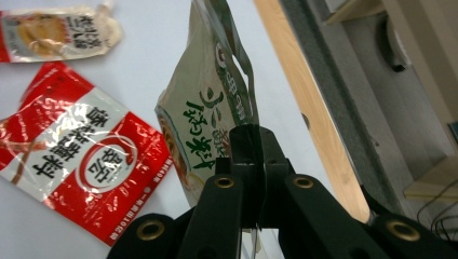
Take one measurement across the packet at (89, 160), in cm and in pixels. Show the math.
Real size ≈ 19.0 cm
Edges: (19, 110), (145, 200)
Size in pixels = √((145 - 19)² + (200 - 110)²) = 155 px
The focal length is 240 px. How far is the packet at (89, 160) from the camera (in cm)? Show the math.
Distance from the camera = focal length · real size / size in pixels = 240 · 19.0 / 155 = 29.4 cm
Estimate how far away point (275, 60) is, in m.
0.476
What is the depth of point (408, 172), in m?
1.440
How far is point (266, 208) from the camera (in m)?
0.077
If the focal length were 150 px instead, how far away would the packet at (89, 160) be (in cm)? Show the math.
Distance from the camera = focal length · real size / size in pixels = 150 · 19.0 / 155 = 18.4 cm
